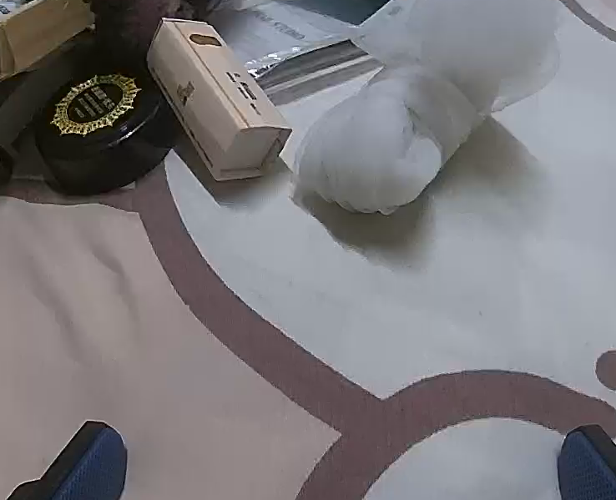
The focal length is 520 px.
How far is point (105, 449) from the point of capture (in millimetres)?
95

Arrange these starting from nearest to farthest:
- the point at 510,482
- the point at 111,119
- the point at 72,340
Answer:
the point at 510,482
the point at 72,340
the point at 111,119

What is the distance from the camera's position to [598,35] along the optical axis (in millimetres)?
193

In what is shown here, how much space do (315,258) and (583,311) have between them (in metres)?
0.070

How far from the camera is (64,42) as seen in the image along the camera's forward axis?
149 millimetres

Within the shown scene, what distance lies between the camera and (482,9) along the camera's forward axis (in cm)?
11.4

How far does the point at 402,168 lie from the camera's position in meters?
0.119

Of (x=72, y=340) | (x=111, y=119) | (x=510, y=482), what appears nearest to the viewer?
(x=510, y=482)

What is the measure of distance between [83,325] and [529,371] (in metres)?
0.109

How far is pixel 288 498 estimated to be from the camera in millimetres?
96

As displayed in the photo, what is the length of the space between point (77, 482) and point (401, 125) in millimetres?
104

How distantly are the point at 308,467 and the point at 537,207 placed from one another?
0.096 metres

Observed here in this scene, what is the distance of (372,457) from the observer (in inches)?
3.95

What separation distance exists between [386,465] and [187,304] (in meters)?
0.060

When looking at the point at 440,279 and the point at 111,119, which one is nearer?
the point at 440,279

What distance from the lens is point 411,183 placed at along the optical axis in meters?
0.121

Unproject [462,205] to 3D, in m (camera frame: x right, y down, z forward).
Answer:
(0.042, -0.013, 0.139)

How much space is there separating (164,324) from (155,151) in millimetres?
60

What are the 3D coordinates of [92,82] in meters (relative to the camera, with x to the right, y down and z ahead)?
(-0.074, -0.058, 0.161)

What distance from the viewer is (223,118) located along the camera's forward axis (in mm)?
135

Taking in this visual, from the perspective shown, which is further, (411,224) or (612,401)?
(411,224)

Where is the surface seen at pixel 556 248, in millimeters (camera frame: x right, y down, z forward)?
(67, -1, 130)

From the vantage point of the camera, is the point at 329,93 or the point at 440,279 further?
the point at 329,93
